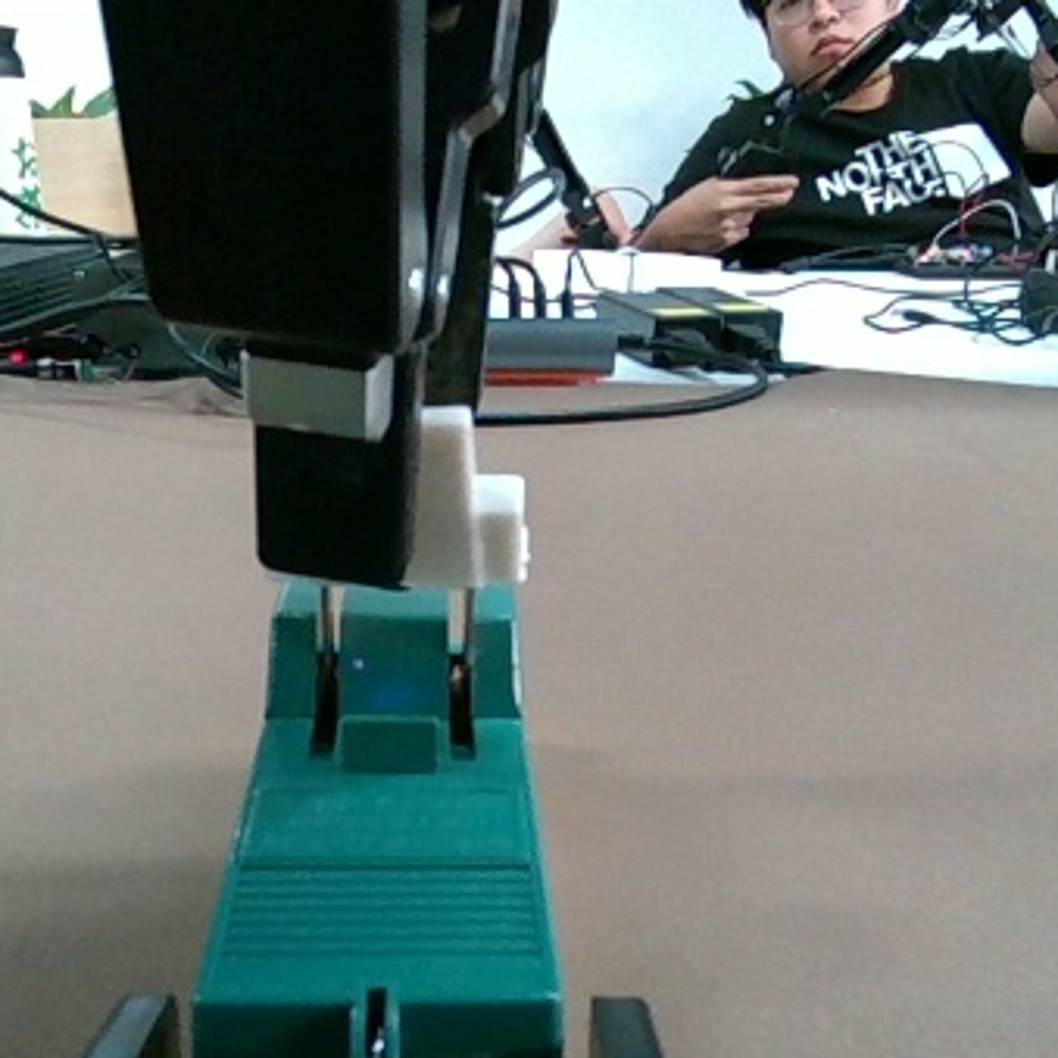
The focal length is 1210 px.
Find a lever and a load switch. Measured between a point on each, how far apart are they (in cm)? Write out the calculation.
Lever: at (479, 510), depth ≈ 19.5 cm
Load switch: at (376, 906), depth ≈ 15.6 cm
Offset in the image plane ≈ 5.7 cm
Depth offset = 19.5 - 15.6 = 3.9 cm
Straight-line distance = √(offset in the image plane² + depth offset²) = √(5.7² + 3.9²) = 6.9 cm
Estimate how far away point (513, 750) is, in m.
0.19
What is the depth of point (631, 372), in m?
0.70
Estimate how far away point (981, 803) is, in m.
0.24
